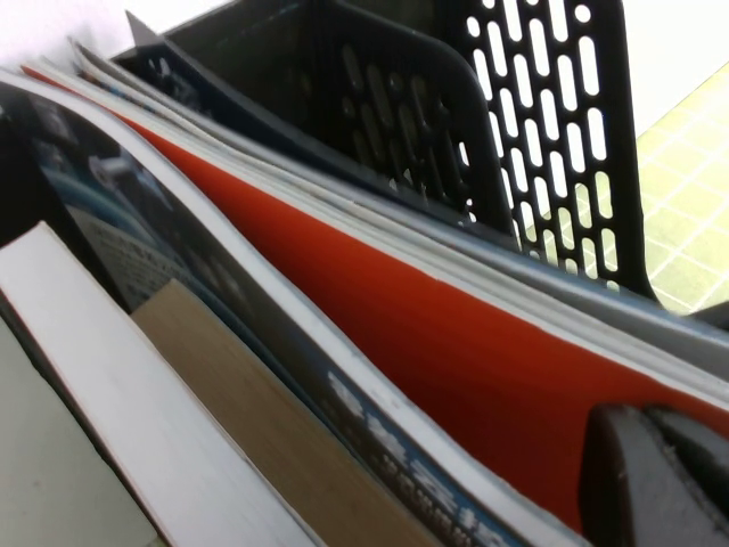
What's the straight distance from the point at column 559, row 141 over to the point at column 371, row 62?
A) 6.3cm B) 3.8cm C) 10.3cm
C
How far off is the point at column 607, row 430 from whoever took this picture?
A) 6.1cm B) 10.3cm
B
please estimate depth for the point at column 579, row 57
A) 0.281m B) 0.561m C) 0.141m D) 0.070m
A
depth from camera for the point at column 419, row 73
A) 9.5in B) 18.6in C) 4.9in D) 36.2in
A
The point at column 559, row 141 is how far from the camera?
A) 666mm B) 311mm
B
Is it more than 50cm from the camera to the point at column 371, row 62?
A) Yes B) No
B
